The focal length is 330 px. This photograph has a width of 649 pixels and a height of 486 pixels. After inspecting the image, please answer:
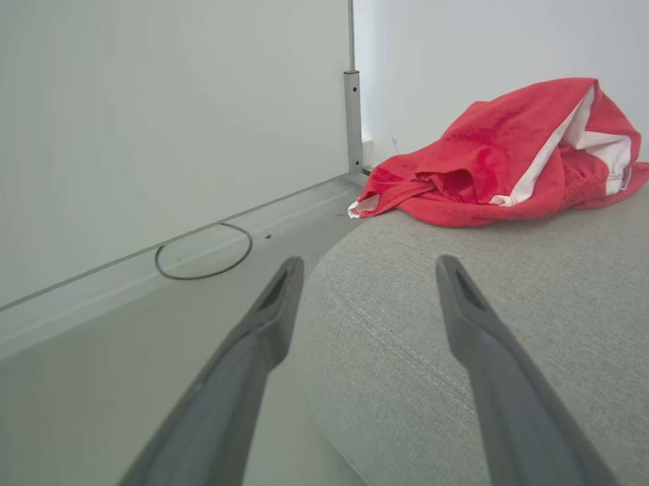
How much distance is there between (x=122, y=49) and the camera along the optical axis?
651 mm

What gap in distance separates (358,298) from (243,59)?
709mm

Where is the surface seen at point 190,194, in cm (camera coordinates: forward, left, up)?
(83.0, 32.0, 11.7)

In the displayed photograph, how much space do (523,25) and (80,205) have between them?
0.991 metres

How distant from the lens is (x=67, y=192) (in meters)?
0.687

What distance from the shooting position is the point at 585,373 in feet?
0.629

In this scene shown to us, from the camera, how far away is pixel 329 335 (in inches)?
11.39

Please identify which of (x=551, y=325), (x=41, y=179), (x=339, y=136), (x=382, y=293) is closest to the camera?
(x=551, y=325)

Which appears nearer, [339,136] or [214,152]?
[214,152]

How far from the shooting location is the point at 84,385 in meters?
0.615

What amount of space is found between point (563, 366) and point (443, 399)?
87 millimetres

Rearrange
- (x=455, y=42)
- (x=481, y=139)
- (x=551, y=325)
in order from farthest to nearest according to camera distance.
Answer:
1. (x=455, y=42)
2. (x=481, y=139)
3. (x=551, y=325)

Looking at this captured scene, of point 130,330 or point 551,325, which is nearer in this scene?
point 551,325

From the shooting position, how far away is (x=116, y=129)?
0.696 m

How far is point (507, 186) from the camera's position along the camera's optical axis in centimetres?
31.1

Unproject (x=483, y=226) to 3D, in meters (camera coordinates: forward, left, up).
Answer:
(0.323, -0.164, 0.018)

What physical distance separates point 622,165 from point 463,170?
0.156 metres

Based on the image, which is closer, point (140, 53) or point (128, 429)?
point (128, 429)

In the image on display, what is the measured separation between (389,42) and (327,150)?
1.142ft

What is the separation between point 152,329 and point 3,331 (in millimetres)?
302

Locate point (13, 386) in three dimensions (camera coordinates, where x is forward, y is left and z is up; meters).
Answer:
(0.625, 0.575, -0.265)

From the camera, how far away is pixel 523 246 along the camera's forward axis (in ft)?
0.943

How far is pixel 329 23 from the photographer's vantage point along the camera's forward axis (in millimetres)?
863
